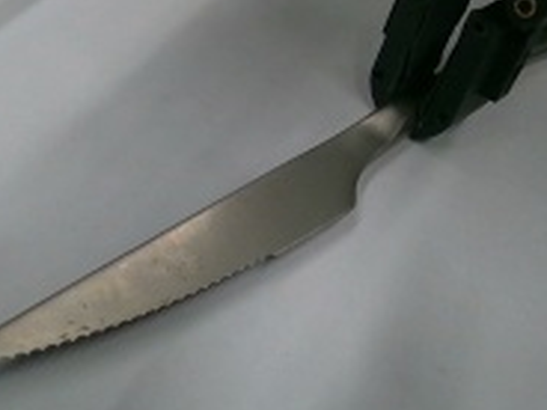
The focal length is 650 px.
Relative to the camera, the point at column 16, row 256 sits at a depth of 0.141 m.
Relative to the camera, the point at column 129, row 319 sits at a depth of 0.132 m.
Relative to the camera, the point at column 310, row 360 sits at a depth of 0.135 m.
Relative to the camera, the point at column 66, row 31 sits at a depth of 0.193 m.
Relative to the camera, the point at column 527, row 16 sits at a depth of 0.153 m.
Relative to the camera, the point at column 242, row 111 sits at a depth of 0.179 m.
